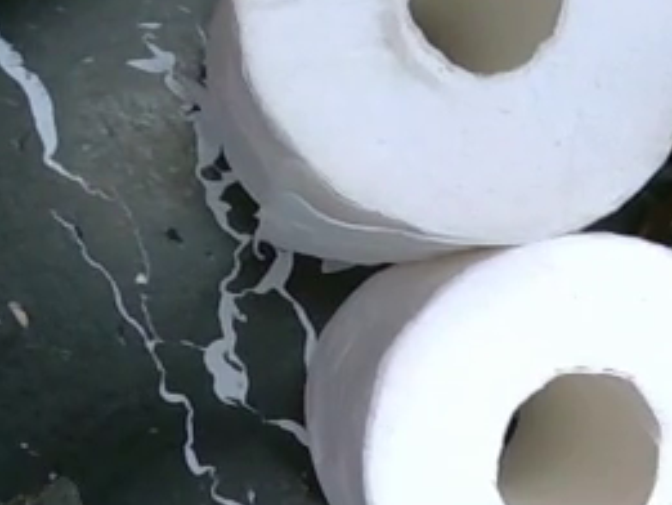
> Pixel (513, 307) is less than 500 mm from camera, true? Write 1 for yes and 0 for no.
1
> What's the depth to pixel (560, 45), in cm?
The depth is 22.9 cm.
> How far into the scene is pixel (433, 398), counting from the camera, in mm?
Pixel (433, 398) sits about 222 mm away.
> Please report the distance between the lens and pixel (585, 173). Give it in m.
Estimated at 0.229 m.
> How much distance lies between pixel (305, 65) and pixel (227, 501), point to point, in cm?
About 15.1 cm.
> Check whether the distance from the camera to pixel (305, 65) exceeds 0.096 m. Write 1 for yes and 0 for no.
1
